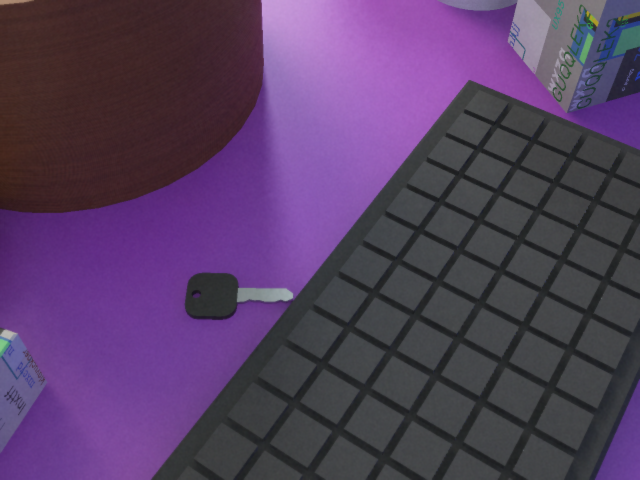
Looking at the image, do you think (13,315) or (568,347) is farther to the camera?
(13,315)

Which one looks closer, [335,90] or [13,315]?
[13,315]

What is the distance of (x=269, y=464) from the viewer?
26.8 centimetres

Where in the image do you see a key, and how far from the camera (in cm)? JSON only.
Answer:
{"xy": [225, 296], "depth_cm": 32.6}

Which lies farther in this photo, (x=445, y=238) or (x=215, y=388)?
(x=445, y=238)

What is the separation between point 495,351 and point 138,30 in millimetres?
183

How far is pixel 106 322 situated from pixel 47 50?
11.1cm

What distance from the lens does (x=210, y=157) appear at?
0.38 metres

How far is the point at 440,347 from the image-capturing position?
29.6 centimetres

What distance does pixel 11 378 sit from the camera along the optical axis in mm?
279

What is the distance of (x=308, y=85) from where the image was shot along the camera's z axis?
40.9 centimetres

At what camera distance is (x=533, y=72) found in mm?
414

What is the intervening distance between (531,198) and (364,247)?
3.12 inches

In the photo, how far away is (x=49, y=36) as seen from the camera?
279 millimetres

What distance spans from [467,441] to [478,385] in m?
0.02

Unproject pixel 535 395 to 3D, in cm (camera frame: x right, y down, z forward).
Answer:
(7.9, 5.7, 28.4)

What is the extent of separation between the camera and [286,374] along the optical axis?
0.948ft

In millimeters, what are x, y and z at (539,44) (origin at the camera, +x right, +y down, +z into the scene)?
(114, -101, 401)
